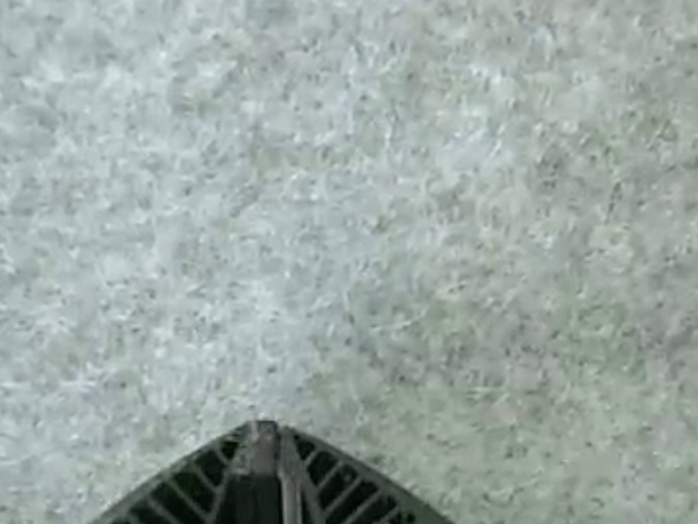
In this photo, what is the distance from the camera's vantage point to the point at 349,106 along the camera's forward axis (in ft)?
0.465

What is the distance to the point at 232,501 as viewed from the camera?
11.4cm

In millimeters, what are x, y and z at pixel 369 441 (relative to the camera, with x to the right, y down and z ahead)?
(3, 29, 142)

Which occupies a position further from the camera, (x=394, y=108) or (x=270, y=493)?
(x=394, y=108)

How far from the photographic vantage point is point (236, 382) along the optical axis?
0.140 m

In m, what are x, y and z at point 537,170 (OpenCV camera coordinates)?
(0.030, -0.015, 0.145)

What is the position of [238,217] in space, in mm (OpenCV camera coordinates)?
(-17, -7, 140)

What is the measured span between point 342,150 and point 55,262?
4.8 cm

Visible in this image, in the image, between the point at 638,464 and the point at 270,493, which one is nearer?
the point at 270,493

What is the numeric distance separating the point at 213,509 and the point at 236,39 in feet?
0.238

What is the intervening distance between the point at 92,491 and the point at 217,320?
0.034 metres

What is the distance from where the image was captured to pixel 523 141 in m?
0.145

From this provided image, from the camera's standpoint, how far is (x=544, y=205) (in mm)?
145

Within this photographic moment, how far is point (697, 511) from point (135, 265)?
0.329 ft

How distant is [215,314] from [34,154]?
0.123ft

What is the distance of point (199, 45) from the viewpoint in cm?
14.0

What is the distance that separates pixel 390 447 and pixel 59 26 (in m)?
0.084

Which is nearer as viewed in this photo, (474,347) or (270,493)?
(270,493)

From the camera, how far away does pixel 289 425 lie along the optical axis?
0.140 meters

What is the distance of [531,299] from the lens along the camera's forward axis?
0.475 feet

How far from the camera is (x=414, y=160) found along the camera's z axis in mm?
143
